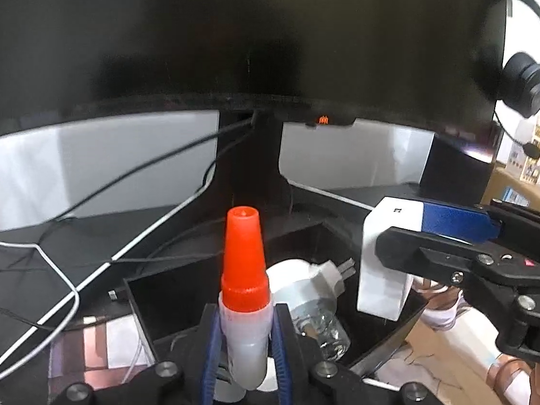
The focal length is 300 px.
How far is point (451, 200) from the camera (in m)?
0.45
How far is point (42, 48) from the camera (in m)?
0.12
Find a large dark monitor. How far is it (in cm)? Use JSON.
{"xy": [52, 19], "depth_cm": 10.9}
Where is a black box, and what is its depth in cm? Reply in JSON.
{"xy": [170, 299], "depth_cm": 20.2}
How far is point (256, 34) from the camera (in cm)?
16.0
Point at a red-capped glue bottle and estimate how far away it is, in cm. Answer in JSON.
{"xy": [244, 297], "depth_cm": 10.1}
